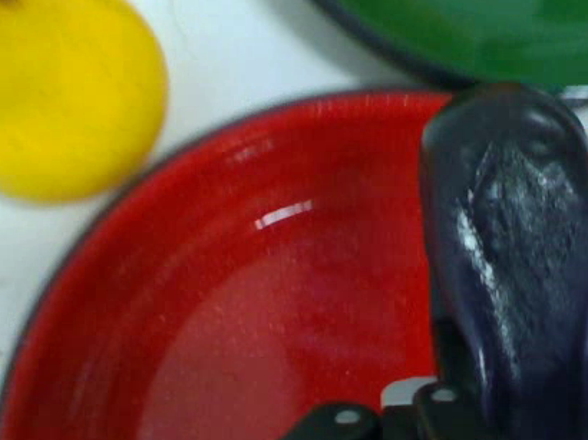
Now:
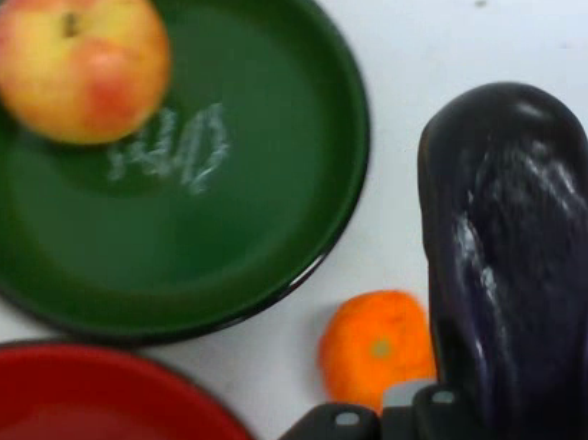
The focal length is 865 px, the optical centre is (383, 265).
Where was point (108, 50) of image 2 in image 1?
out of view
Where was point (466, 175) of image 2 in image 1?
moved
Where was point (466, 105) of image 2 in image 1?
moved
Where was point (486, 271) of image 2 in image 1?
moved
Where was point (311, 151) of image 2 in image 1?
out of view
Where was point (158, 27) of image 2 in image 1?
out of view
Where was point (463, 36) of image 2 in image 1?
out of view
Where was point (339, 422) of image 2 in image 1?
on the gripper
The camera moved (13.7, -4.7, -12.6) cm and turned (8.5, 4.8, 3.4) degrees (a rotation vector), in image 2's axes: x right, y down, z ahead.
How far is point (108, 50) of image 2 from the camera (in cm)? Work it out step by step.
Same point in image 1: out of view, so can't triangulate
Depth: about 41.2 cm
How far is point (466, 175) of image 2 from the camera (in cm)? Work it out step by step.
Same point in image 1: it moved, so can't triangulate
Depth: about 17.2 cm
